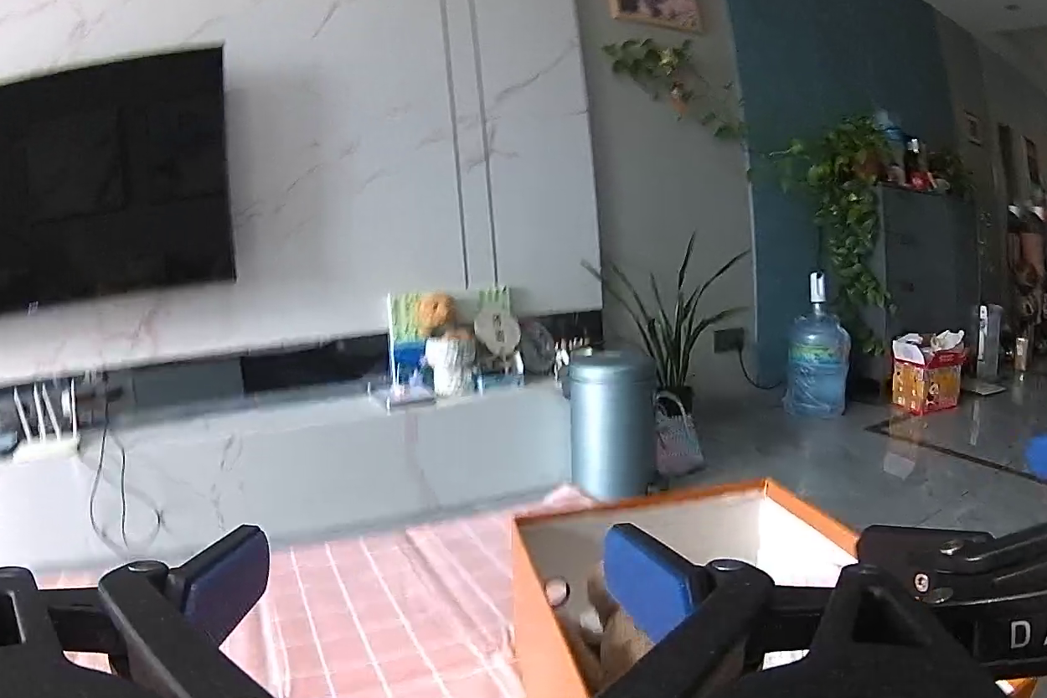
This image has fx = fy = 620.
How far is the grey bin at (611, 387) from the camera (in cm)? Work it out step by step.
Actual size ≈ 23.1 cm
Edge pixels: (570, 426), (653, 426)
Size in pixels = 653 - 570 = 83 px
Distance = focal length · actual size / size in pixels = 620 · 23.1 / 83 = 172.6 cm
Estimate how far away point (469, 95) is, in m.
1.827
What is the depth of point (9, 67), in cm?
140.3
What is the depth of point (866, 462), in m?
1.693
